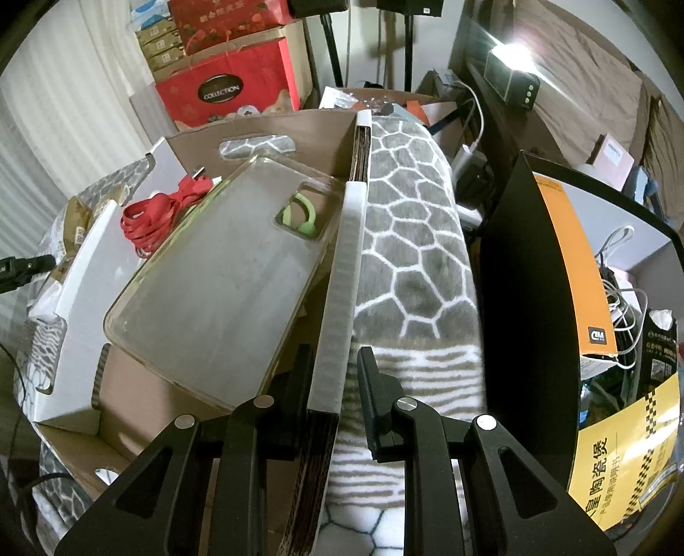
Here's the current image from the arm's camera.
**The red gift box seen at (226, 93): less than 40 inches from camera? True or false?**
true

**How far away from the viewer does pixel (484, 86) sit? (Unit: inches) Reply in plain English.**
It's about 14 inches away.

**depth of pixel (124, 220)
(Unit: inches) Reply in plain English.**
Around 5 inches.

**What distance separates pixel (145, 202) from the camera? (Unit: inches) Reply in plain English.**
About 6 inches.

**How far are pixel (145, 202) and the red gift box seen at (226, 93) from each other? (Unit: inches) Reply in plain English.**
Approximately 19 inches.

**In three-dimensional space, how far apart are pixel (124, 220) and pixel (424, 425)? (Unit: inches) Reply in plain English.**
About 8 inches, straight-line.

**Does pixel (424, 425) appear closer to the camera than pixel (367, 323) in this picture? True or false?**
true

